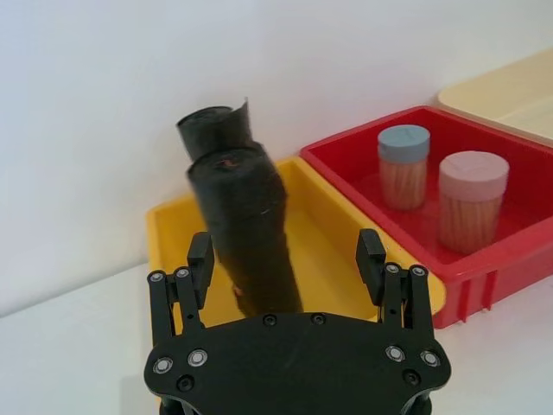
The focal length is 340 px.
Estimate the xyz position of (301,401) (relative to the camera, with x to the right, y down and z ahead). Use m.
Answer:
(0.007, 0.053, 0.092)

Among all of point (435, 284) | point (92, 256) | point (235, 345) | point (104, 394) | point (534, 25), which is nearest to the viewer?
point (235, 345)

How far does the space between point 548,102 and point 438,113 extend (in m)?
0.280

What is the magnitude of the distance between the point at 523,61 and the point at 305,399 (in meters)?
0.621

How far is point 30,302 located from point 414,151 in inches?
17.22

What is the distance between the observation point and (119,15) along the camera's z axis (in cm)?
28.8

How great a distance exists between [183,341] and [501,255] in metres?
0.210

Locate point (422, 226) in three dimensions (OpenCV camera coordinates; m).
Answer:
(0.157, 0.020, 0.363)

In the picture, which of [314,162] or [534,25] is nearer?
[314,162]

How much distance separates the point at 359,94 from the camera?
429 millimetres

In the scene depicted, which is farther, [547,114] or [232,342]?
[547,114]

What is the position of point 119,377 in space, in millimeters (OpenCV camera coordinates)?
(-129, 140, 280)

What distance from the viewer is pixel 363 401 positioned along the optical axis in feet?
0.301

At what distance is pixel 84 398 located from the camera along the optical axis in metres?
0.268

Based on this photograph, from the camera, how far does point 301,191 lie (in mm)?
397

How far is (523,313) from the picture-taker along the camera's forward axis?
260mm

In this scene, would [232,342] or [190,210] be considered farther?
[190,210]

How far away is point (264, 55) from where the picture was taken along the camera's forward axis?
1.179 feet

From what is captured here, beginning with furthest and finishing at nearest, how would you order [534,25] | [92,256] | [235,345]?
[534,25] → [92,256] → [235,345]

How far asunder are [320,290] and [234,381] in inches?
8.71

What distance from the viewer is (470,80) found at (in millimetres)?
490

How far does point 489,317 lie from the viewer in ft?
0.856

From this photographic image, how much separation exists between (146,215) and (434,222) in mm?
308
